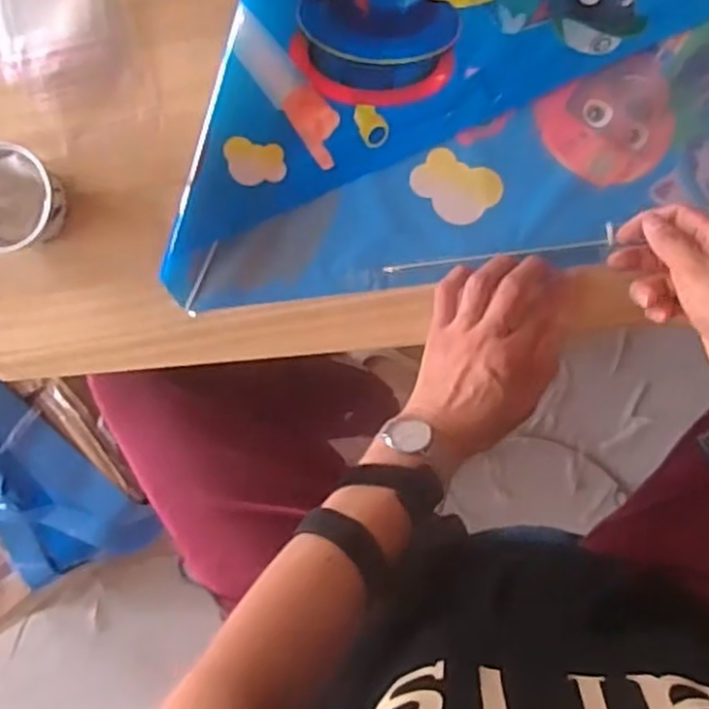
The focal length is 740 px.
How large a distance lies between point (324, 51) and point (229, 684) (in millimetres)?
454

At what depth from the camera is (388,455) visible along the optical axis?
0.522 meters

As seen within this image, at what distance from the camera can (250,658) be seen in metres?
0.393

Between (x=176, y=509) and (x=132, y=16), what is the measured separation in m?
0.405

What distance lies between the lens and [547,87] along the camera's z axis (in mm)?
555

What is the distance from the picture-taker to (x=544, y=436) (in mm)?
1093

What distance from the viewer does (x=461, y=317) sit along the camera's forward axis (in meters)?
0.532

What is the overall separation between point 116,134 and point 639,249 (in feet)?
1.407

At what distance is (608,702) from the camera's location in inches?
12.28

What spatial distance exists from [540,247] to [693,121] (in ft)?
0.487

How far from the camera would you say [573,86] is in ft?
1.813

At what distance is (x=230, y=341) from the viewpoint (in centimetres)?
61.6

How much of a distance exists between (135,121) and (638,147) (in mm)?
404

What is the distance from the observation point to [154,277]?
24.28 inches

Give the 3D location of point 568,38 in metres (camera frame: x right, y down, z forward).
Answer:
(0.167, -0.241, 0.549)

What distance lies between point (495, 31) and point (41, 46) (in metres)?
0.376

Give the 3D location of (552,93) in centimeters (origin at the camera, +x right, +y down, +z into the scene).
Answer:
(15.6, -20.1, 55.6)

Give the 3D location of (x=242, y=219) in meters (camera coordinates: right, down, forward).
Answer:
(-0.084, -0.109, 0.606)
